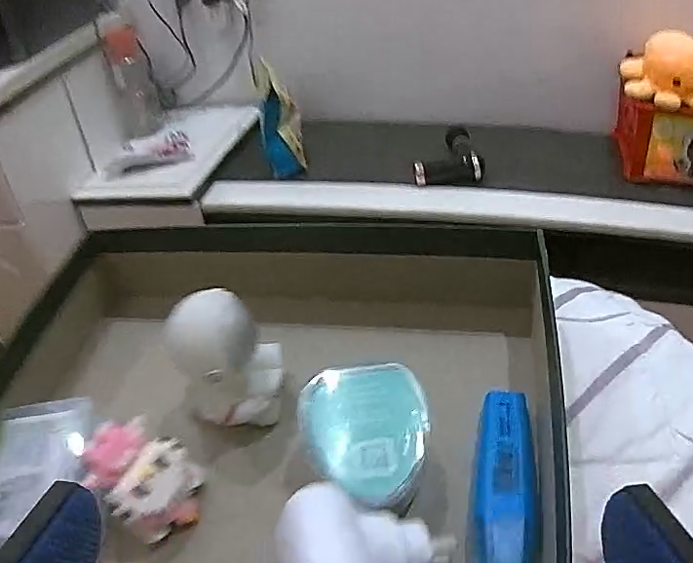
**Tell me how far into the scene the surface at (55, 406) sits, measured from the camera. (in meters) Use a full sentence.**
Looking through the camera, the surface at (55, 406) is about 0.277 meters away.

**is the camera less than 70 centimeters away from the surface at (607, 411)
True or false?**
True.

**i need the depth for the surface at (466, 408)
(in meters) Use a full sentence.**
From the lens, the surface at (466, 408) is about 0.293 meters away.

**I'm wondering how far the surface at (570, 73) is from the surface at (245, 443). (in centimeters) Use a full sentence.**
From the surface at (245, 443) to the surface at (570, 73) it is 112.5 centimeters.

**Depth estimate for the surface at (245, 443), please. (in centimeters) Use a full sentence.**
The estimated depth of the surface at (245, 443) from the camera is 29.0 centimeters.

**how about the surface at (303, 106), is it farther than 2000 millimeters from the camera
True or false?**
False.

